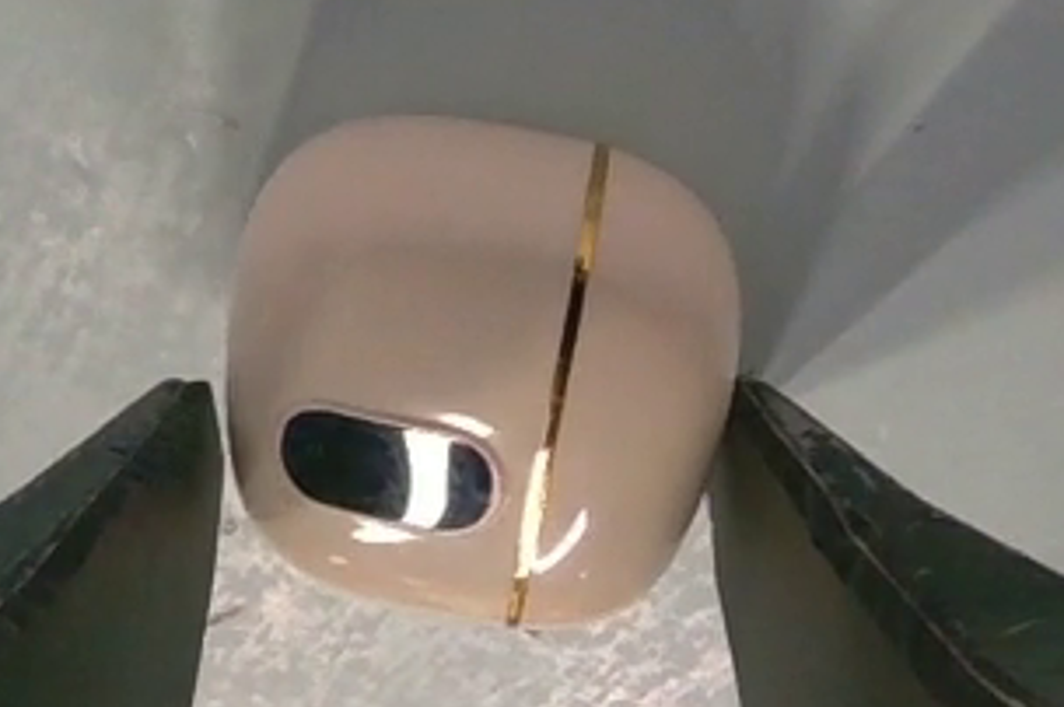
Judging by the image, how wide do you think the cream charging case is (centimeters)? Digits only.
4.4
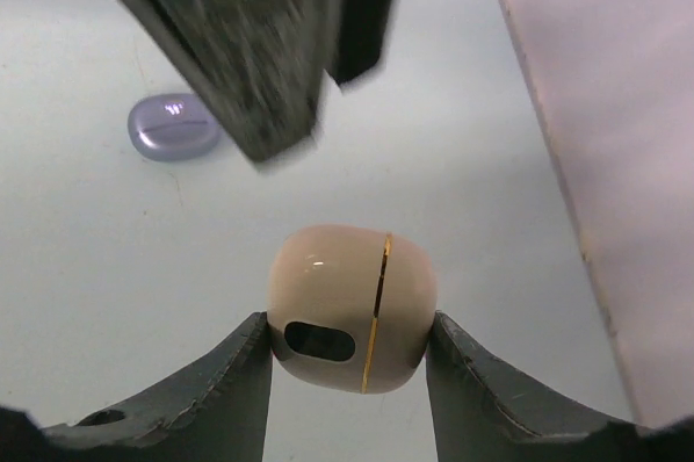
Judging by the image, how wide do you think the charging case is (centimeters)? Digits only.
4.3
